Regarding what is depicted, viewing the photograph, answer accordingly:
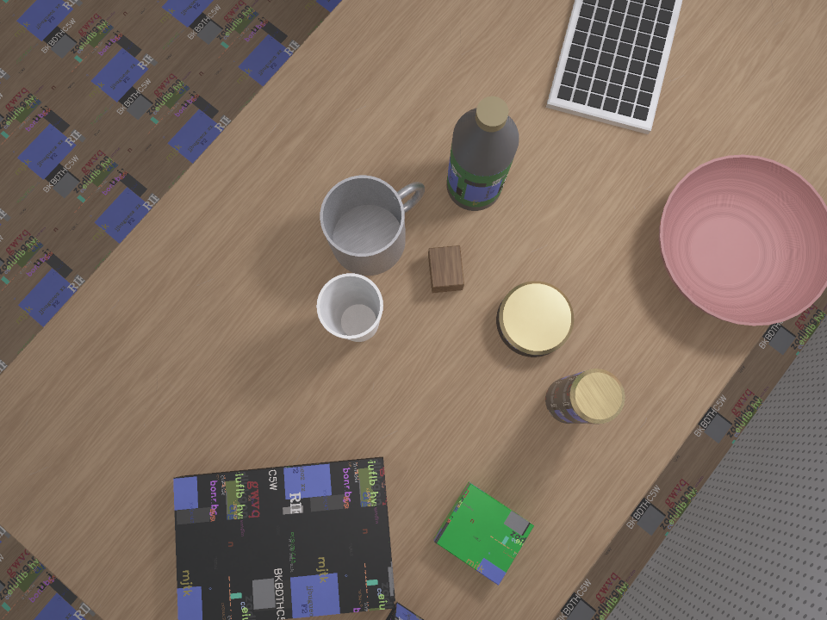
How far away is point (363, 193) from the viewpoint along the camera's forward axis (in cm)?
77.6

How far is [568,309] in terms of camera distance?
2.508 ft

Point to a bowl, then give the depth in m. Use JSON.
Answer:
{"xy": [745, 240], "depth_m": 0.809}

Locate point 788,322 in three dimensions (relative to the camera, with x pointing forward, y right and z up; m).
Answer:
(1.573, 0.871, -0.029)

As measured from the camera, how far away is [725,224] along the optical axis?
81.2 cm

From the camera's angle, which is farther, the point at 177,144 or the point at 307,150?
the point at 177,144

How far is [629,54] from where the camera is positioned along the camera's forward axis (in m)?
0.83

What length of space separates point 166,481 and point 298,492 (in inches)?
6.20

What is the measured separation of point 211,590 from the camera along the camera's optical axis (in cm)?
72.1

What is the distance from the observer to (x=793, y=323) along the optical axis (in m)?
1.57

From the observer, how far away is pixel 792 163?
32.65 inches

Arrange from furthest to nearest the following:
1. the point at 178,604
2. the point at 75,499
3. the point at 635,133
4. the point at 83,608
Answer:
1. the point at 83,608
2. the point at 635,133
3. the point at 75,499
4. the point at 178,604

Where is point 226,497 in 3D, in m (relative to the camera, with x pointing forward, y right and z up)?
(0.737, -0.204, -0.204)

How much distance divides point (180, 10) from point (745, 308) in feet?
5.05

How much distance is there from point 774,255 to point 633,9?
1.141 feet

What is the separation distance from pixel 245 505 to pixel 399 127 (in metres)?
0.48

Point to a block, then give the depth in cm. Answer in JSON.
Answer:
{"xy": [445, 269], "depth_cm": 77.3}

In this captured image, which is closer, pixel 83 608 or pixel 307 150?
pixel 307 150

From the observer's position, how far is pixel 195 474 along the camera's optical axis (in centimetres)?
75.9
